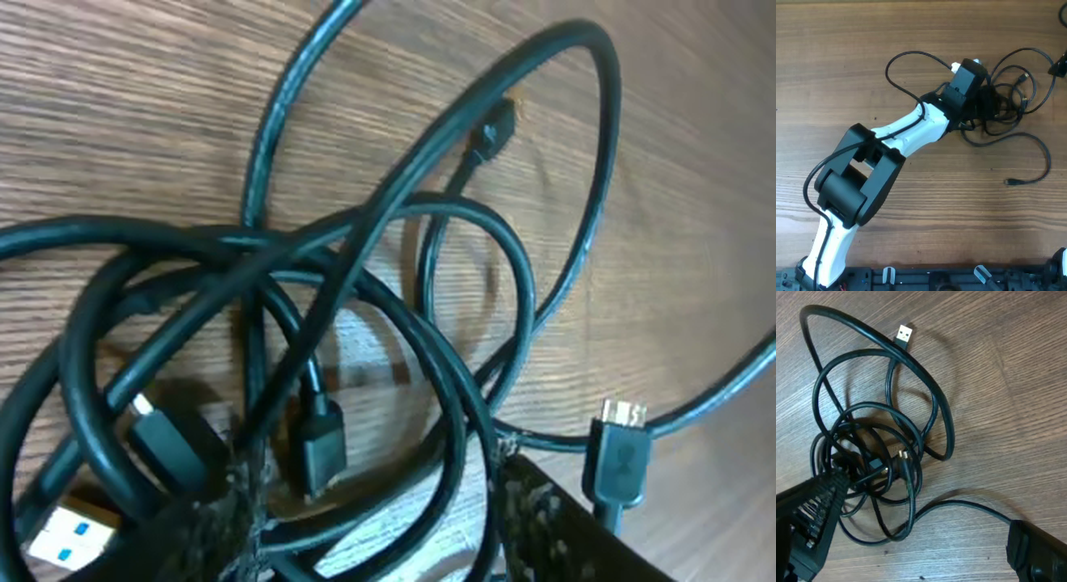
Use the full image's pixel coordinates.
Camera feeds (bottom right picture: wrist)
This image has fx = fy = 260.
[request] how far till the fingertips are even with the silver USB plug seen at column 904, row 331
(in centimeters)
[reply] Roughly 19.2 cm.
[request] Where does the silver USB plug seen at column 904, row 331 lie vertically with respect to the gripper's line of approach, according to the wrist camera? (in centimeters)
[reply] Estimate: 5.8 cm up.
